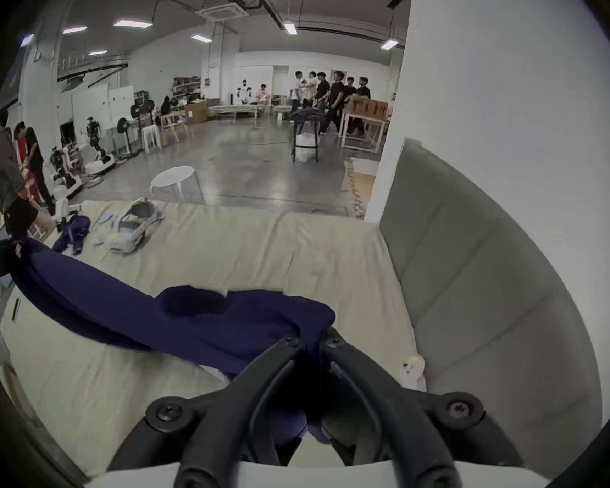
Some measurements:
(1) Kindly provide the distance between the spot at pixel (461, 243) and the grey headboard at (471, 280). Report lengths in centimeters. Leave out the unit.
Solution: 7.5
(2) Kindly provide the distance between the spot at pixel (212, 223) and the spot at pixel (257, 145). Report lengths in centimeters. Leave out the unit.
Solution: 308.9
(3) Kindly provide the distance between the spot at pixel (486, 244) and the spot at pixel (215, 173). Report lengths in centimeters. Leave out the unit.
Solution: 264.2
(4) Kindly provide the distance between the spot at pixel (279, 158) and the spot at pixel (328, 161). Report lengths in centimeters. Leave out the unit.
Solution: 73.6
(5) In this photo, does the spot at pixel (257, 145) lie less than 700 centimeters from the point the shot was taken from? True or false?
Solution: True
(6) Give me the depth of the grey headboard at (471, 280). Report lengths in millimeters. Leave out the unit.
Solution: 268
